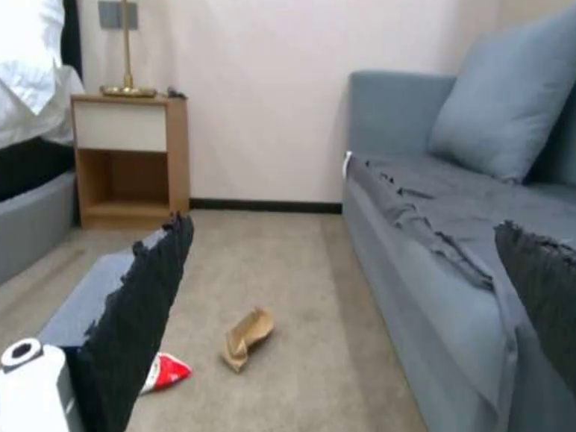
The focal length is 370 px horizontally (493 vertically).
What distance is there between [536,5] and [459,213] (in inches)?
48.43

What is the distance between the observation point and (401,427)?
0.749 meters

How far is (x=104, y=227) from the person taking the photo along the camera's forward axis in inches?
65.65

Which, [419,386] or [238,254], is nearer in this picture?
[419,386]

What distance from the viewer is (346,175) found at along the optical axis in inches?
62.41

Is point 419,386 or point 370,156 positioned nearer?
point 419,386

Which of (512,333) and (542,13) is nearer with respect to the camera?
(512,333)

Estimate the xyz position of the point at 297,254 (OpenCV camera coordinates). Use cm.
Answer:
(4.2, 12.0, 151.8)

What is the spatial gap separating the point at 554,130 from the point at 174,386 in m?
1.353

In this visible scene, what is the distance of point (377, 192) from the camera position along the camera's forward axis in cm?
108.8

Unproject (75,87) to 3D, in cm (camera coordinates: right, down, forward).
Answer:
(-98.2, -44.6, 176.3)

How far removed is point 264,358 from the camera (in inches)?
36.82

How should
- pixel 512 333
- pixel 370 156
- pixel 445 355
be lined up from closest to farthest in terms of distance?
pixel 512 333 → pixel 445 355 → pixel 370 156

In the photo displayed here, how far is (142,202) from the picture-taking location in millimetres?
1790

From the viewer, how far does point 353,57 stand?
6.116 feet

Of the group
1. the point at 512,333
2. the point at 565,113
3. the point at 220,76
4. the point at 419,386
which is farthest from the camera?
the point at 220,76

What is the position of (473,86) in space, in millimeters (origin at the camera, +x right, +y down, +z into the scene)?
(748, -391, 1422)

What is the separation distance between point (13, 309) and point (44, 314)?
94mm

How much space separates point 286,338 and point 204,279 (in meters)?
0.417

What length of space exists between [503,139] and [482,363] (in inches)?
34.40

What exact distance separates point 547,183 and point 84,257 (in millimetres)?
1643

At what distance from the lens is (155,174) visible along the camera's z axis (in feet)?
6.269

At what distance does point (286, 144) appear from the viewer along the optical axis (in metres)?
1.936
